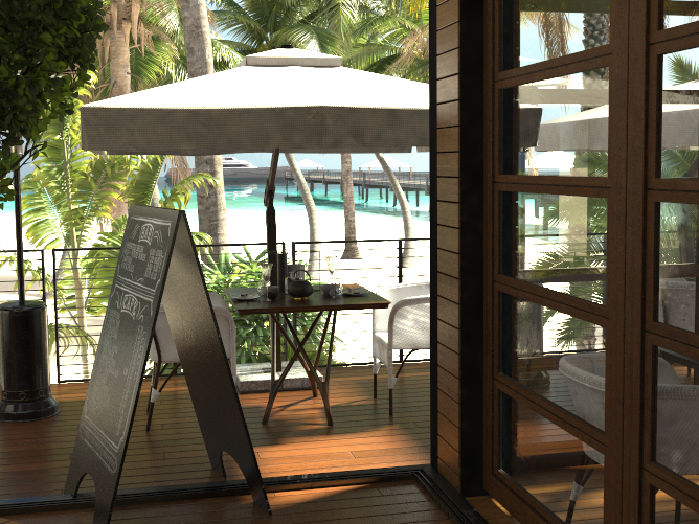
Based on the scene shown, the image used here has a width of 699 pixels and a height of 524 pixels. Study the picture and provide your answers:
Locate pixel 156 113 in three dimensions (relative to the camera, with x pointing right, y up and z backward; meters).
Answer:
(-0.94, 0.73, -4.52)

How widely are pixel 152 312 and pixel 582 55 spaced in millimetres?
2013

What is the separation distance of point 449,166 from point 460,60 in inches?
19.6

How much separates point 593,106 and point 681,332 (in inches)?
36.1

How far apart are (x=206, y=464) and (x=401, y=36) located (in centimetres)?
3307

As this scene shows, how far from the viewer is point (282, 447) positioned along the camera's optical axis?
5.22m

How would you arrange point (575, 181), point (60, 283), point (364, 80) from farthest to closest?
point (60, 283), point (364, 80), point (575, 181)

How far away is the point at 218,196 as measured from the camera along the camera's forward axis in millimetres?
12878

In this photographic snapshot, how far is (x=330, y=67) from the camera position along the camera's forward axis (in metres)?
5.58

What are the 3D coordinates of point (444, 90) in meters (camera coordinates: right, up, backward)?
(0.45, 0.82, -4.39)

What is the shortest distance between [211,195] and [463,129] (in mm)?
8945

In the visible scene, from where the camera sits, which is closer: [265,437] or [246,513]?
[246,513]

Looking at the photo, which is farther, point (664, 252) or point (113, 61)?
point (113, 61)

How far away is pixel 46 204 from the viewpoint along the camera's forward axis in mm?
12943

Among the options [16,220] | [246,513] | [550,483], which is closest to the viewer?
[550,483]

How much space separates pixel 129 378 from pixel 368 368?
3.38 metres

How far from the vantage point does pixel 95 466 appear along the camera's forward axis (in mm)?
4159

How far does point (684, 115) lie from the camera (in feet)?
8.92

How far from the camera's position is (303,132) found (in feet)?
15.4

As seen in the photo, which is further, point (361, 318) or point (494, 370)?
point (361, 318)

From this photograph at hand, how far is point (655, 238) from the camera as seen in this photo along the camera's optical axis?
289cm

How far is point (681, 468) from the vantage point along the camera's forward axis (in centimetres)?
281

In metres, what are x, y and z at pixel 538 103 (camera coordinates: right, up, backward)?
(0.76, 0.64, -3.71)
